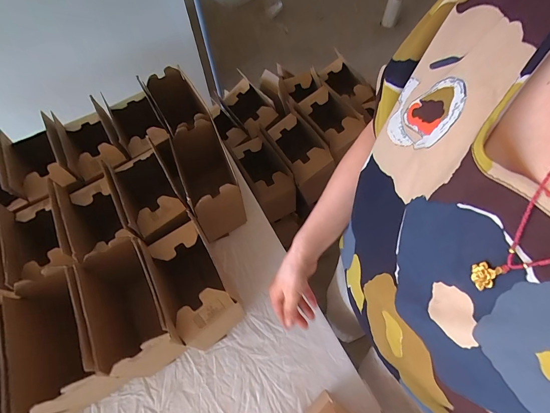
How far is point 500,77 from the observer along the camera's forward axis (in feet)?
0.601

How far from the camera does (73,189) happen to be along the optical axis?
2.136 feet

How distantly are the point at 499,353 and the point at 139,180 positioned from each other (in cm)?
68.9

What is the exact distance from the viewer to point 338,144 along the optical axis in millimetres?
848

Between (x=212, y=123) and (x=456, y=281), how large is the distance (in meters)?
0.604

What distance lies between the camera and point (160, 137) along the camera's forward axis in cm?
70.6

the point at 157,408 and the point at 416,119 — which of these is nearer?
the point at 416,119

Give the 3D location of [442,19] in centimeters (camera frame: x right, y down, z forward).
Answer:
(13.4, -15.0, 23.7)

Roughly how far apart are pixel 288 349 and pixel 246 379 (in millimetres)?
97

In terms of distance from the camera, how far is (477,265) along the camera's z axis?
203mm

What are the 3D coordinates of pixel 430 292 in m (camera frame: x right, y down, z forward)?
(0.133, 0.074, 0.253)

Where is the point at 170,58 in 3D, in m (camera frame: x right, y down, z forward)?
(-0.255, -0.360, 0.721)

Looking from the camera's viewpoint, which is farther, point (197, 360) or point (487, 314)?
point (197, 360)

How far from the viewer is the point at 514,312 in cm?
17.7

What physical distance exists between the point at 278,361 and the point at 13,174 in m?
0.659

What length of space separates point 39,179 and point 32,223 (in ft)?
0.356

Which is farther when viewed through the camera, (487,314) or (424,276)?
(424,276)

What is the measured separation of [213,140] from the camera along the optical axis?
72.6cm

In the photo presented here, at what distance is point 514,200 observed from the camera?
16.7 centimetres

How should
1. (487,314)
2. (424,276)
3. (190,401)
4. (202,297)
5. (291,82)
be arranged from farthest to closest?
(291,82)
(190,401)
(202,297)
(424,276)
(487,314)

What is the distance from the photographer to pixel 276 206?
0.905 meters

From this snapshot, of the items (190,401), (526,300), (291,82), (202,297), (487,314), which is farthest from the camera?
(291,82)

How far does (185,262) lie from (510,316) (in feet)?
1.607
